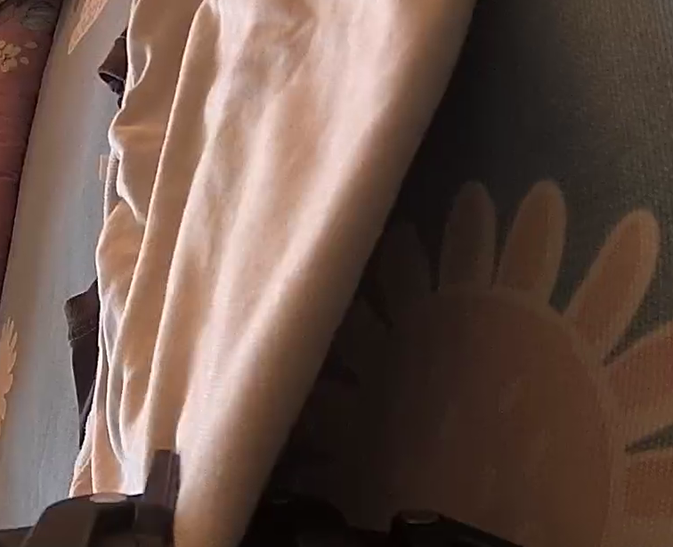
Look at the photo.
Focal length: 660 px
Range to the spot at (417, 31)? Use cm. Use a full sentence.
From the viewpoint of this photo, the spot at (417, 31) is 13.3cm away.
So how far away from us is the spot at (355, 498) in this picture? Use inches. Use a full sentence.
From the viewpoint of this photo, the spot at (355, 498) is 6.4in away.
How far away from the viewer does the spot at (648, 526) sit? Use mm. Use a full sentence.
The depth of the spot at (648, 526) is 100mm.
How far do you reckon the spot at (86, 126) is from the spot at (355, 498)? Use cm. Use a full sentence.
The actual distance between the spot at (86, 126) and the spot at (355, 498) is close to 42.2cm.
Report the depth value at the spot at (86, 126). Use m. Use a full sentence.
The spot at (86, 126) lies at roughly 0.491m from the camera.
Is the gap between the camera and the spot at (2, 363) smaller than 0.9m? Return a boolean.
True
